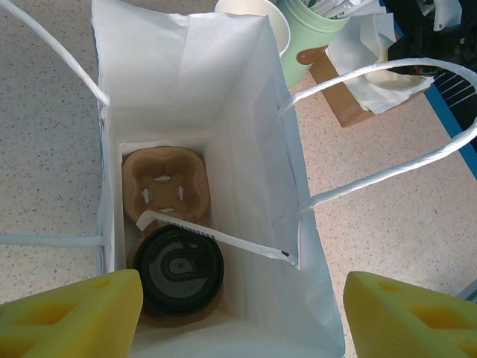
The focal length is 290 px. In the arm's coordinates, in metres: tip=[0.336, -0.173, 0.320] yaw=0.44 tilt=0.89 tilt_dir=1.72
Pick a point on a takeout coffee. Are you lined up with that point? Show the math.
Takeout coffee: at (179, 269)
Going straight down, the gripper lands at: (172, 287)
Gap right in the picture ≈ 0.005 m
Gap up in the picture ≈ 0.015 m
Picture right, in the arm's axes = (cos(yaw), sin(yaw)) = (cos(0.44), sin(0.44)) = (0.905, 0.426)
Picture up, in the arm's axes = (-sin(yaw), cos(yaw)) = (-0.426, 0.905)
Move = gap right · picture right + gap up · picture up = 0.005 · (0.905, 0.426) + 0.015 · (-0.426, 0.905) = (-0.002, 0.016) m
New position = tip + move = (0.336, -0.173) + (-0.002, 0.016) = (0.334, -0.157) m
Distance to move = √((-0.002)² + 0.016²) = 0.016 m
Lined up (within 0.02 m)? 0.016 < 0.02, so yes
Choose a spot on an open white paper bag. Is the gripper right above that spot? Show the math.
Open white paper bag: at (253, 171)
Going straight down, the gripper lands at: (172, 287)
Gap right in the picture ≈ 0.047 m
Gap up in the picture ≈ 0.088 m
Picture right, in the arm's axes = (cos(yaw), sin(yaw)) = (cos(0.44), sin(0.44)) = (0.905, 0.426)
Picture up, in the arm's axes = (-sin(yaw), cos(yaw)) = (-0.426, 0.905)
Move = gap right · picture right + gap up · picture up = 0.047 · (0.905, 0.426) + 0.088 · (-0.426, 0.905) = (0.005, 0.100) m
New position = tip + move = (0.336, -0.173) + (0.005, 0.100) = (0.341, -0.073) m
Distance to move = √(0.005² + 0.100²) = 0.100 m
Lined up (within 0.02 m)? 0.100 ≥ 0.02, so no
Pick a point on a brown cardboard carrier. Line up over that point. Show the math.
Brown cardboard carrier: at (165, 183)
Going straight down, the gripper lands at: (172, 287)
Gap right in the picture ≈ -0.011 m
Gap up in the picture ≈ 0.134 m
Picture right, in the arm's axes = (cos(yaw), sin(yaw)) = (cos(0.44), sin(0.44)) = (0.905, 0.426)
Picture up, in the arm's axes = (-sin(yaw), cos(yaw)) = (-0.426, 0.905)
Move = gap right · picture right + gap up · picture up = -0.011 · (0.905, 0.426) + 0.134 · (-0.426, 0.905) = (-0.067, 0.117) m
New position = tip + move = (0.336, -0.173) + (-0.067, 0.117) = (0.269, -0.056) m
Distance to move = √((-0.067)² + 0.117²) = 0.135 m
Lined up before moving (within 0.02 m)? 0.135 ≥ 0.02, so no
